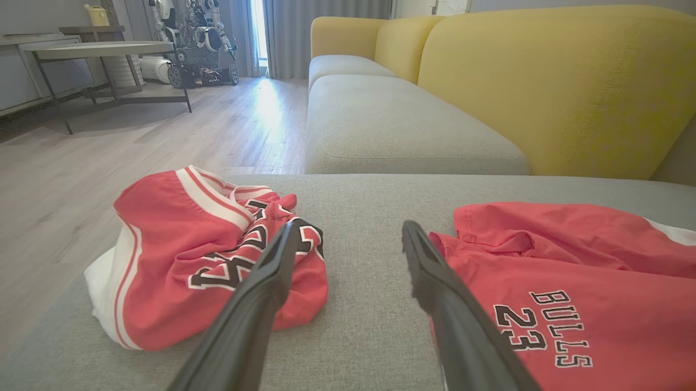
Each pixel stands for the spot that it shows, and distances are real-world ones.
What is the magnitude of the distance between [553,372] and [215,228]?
25.4cm

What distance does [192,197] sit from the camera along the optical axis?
213 millimetres

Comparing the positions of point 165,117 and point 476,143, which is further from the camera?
point 165,117

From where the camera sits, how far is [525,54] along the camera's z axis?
72.8 centimetres

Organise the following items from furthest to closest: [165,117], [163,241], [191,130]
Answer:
1. [165,117]
2. [191,130]
3. [163,241]

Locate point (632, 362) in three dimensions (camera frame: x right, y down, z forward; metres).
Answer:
(0.195, 0.107, 0.169)

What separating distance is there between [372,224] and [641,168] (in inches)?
30.78

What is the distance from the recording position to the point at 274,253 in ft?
0.29

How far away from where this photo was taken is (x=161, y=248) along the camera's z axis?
195 millimetres

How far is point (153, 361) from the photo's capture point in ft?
0.60

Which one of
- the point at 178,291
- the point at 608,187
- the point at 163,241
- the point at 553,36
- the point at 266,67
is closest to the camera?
the point at 178,291

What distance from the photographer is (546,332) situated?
0.19 metres

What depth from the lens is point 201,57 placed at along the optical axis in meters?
2.73

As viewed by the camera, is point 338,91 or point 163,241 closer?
point 163,241

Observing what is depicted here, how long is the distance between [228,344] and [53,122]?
2.60 meters

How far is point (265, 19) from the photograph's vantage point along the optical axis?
3.06m

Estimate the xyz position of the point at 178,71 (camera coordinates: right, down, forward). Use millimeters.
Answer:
(-1700, -1370, 2603)

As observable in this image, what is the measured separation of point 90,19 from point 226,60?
3.832ft

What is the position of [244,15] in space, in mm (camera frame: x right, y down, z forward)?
(-1198, -2226, 2996)

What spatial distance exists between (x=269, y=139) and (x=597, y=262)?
1580 millimetres

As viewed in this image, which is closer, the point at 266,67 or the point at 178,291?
the point at 178,291

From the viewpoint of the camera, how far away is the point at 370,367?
0.18 metres

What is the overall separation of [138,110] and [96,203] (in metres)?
1.37
